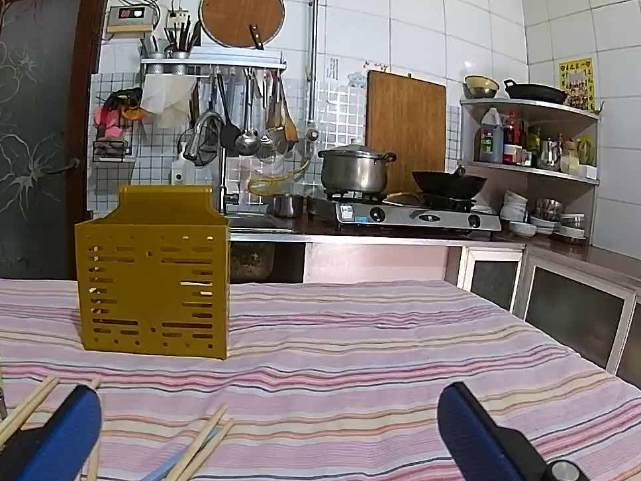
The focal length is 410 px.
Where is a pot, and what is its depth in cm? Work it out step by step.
Position in the image: (351, 167)
Opposite edges: (322, 168), (386, 169)
Span in pixels = sqrt((386 - 322)**2 + (169 - 168)**2) = 64 px
Physical span ~ 23.2 cm
Distance from the camera = focal length * physical span / span in pixels = 410 * 23.2 / 64 = 148.6 cm
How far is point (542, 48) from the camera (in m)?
1.685
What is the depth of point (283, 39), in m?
1.597
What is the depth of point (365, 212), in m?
1.307
